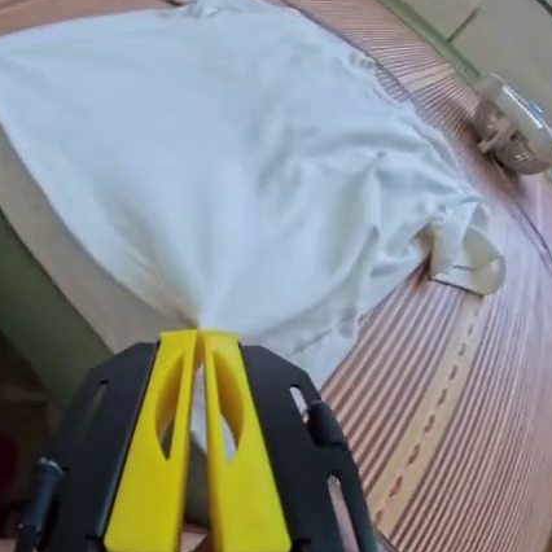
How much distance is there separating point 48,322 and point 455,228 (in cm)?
49.4

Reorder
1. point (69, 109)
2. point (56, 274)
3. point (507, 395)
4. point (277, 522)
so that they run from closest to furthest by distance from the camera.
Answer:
1. point (277, 522)
2. point (56, 274)
3. point (69, 109)
4. point (507, 395)

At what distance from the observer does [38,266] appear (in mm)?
270

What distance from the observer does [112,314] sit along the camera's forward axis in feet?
0.878

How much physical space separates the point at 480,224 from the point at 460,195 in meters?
0.062

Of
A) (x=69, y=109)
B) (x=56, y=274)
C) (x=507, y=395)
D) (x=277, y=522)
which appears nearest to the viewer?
(x=277, y=522)

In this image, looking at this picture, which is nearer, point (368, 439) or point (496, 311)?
point (368, 439)

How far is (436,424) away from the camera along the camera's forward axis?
35.6 centimetres

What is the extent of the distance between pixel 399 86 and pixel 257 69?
0.399m

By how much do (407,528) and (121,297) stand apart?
0.337 m

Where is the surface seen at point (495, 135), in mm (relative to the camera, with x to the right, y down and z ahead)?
(569, -368, 834)

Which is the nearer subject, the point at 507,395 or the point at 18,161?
the point at 18,161

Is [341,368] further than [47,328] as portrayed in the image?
Yes

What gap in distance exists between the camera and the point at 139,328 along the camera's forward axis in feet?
0.873

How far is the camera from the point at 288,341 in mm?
301

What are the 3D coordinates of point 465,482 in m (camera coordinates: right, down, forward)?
(0.224, 0.216, 0.341)

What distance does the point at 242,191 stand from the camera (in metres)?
0.369

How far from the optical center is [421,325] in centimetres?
41.2

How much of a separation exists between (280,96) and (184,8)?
223mm

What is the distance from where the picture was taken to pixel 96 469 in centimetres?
6.0

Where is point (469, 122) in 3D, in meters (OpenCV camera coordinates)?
(0.565, -0.447, 0.952)

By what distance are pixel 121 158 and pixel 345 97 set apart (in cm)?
38.6

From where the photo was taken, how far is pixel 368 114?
564 mm
